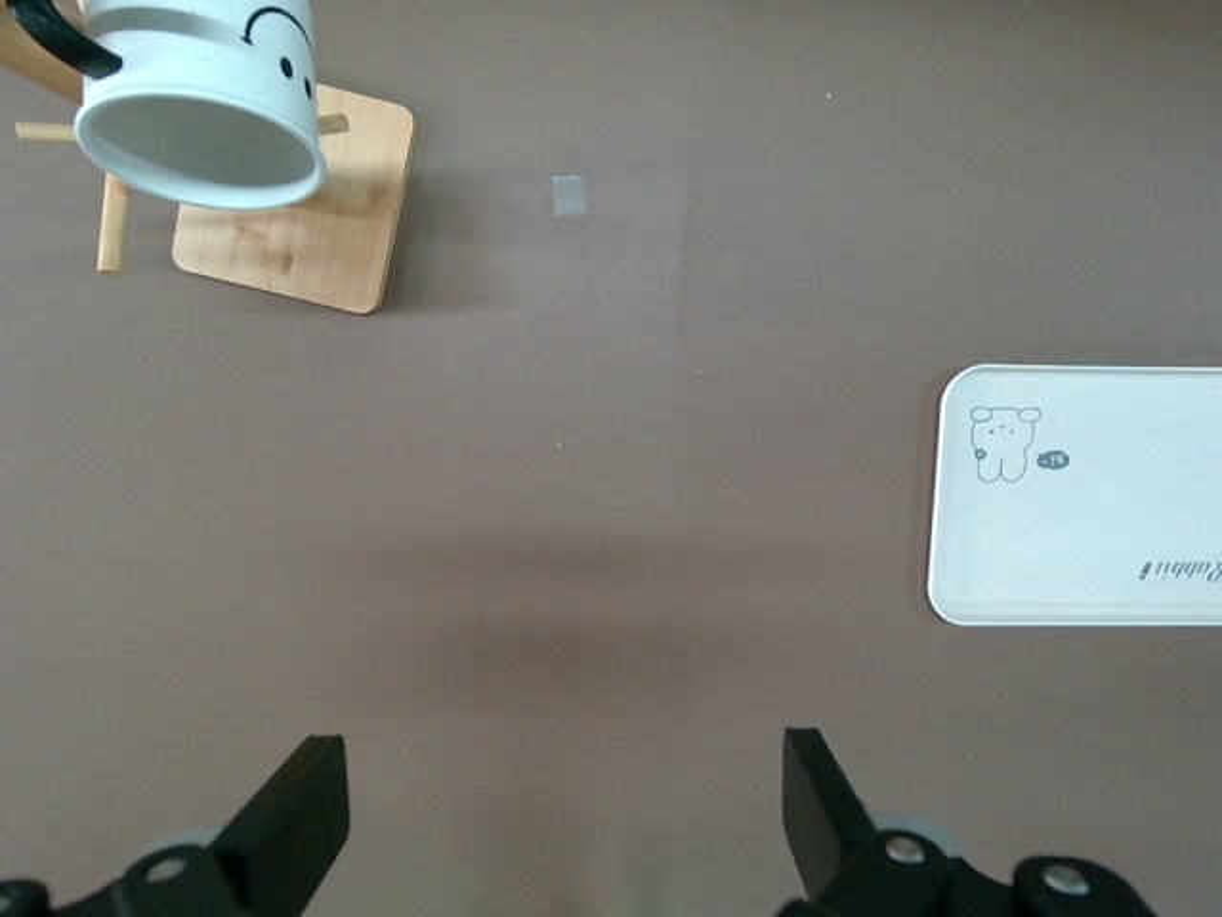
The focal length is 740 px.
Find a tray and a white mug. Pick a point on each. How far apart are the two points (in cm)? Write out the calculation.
Tray: at (1079, 472), depth ≈ 61.3 cm
White mug: at (163, 123), depth ≈ 32.0 cm
Gap in the image plane ≈ 60.5 cm
Depth gap = 61.3 - 32.0 = 29.3 cm
Straight-line distance = √(gap in the image plane² + depth gap²) = √(60.5² + 29.3²) = 67.2 cm
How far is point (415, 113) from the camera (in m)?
0.567
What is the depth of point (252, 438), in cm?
59.7
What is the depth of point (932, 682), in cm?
63.7
